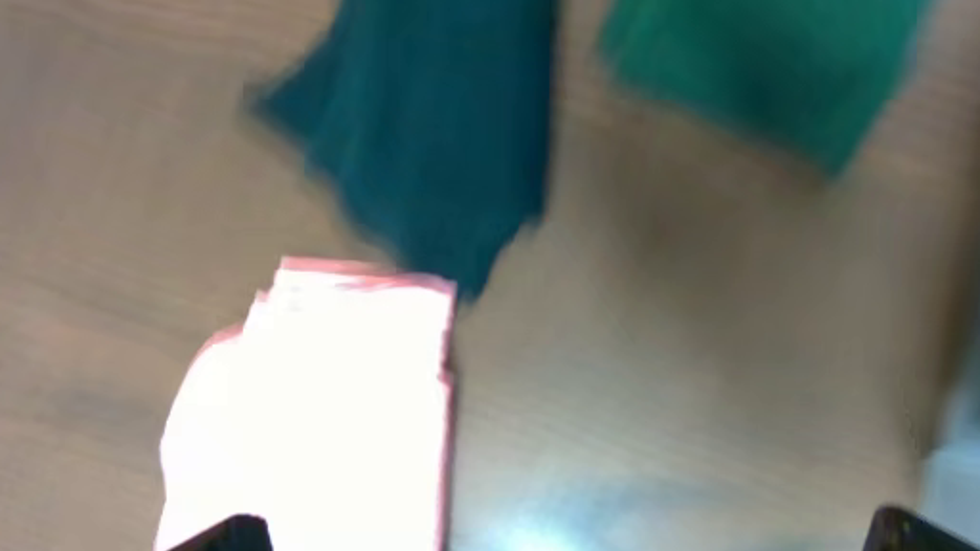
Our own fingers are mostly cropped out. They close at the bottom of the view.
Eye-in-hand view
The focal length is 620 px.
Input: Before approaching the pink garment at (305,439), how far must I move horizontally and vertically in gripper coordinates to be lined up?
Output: Left by 0.14 m, down by 0.13 m
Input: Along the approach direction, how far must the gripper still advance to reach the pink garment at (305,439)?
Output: 0.21 m
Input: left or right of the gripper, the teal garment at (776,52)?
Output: Right
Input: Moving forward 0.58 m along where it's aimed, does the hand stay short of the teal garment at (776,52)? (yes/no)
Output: No
